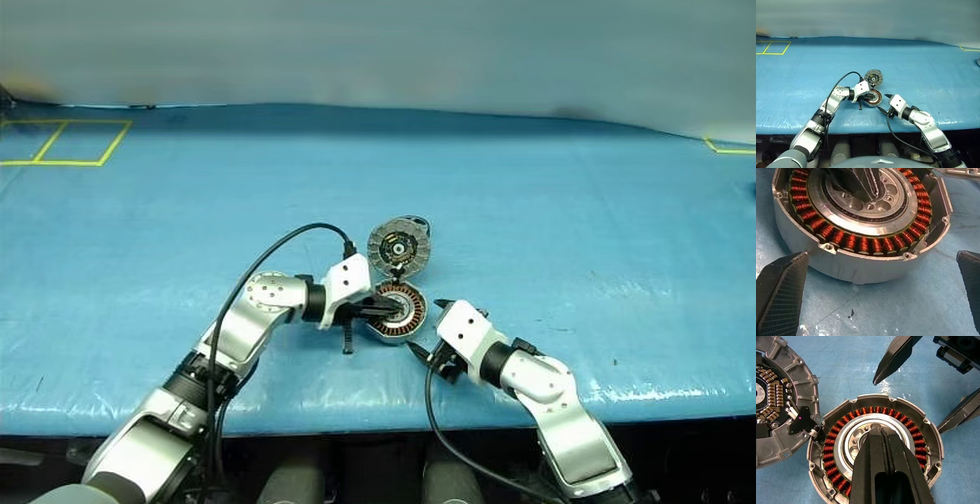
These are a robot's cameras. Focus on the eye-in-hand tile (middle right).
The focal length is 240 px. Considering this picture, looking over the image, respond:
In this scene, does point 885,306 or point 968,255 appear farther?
point 885,306

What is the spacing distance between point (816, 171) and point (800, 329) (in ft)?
0.257

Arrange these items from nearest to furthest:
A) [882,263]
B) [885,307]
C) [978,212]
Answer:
[882,263]
[885,307]
[978,212]

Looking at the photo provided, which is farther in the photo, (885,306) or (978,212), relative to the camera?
(978,212)

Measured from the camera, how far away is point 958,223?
0.559ft

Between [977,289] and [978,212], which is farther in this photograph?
[978,212]

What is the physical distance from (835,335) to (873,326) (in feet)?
0.063

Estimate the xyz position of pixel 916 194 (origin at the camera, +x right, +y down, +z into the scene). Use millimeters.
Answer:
(28, -33, 136)

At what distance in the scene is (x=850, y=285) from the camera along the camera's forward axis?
0.127 metres

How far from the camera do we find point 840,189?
11.6 cm

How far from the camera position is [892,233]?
0.115 meters

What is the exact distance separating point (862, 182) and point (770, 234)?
0.059m

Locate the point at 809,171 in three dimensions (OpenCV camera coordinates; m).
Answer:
(-0.031, -0.042, 0.121)

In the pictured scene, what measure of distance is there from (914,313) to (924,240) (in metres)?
0.039

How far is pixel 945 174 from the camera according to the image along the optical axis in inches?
5.48

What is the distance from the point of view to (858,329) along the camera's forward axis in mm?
117

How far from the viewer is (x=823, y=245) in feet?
0.320

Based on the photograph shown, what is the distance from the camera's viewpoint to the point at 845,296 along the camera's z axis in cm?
12.3

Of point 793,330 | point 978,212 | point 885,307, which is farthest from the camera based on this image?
point 978,212

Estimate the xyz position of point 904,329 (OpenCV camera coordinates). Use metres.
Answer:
(0.018, 0.039, 0.123)

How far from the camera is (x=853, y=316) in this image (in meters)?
0.119

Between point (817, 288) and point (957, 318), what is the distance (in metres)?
0.077

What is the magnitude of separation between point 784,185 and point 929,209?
0.079 m
